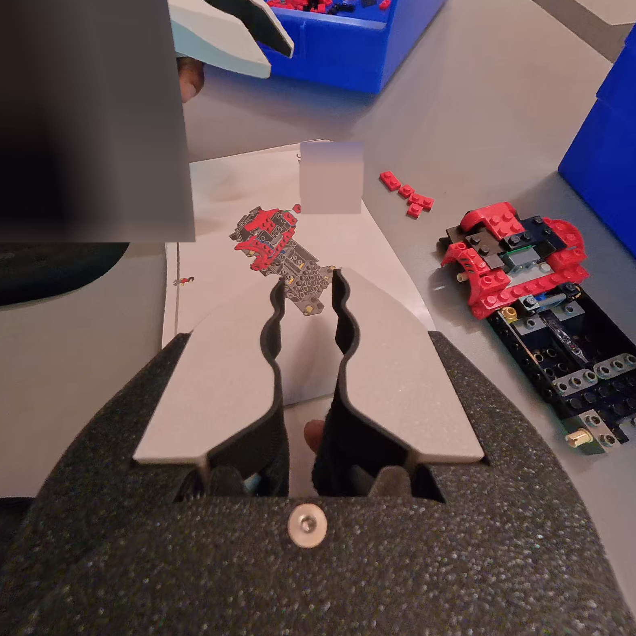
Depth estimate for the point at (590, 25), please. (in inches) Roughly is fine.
13 inches, roughly.
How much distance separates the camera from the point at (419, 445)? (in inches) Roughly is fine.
3 inches, roughly.
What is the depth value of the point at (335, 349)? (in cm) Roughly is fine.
Roughly 17 centimetres from the viewpoint.
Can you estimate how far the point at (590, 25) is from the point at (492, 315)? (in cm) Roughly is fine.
Roughly 41 centimetres.
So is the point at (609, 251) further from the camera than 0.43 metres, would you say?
No
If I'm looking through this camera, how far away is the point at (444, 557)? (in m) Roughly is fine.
The point at (444, 557) sits about 0.05 metres away.
